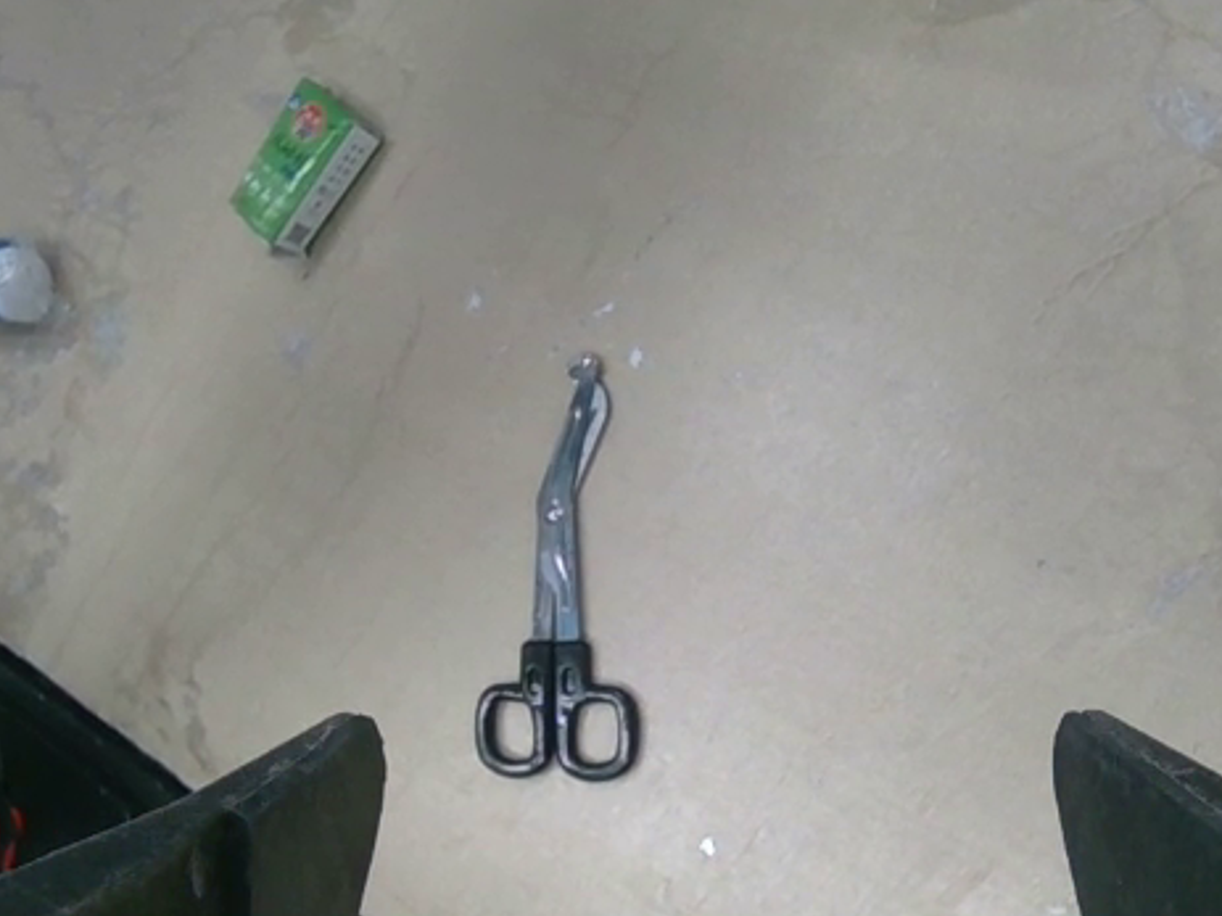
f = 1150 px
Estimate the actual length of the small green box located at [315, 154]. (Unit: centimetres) 5.6
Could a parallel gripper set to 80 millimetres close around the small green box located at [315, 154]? yes
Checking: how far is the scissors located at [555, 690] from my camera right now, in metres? 0.396
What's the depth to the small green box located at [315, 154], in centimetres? 42.2
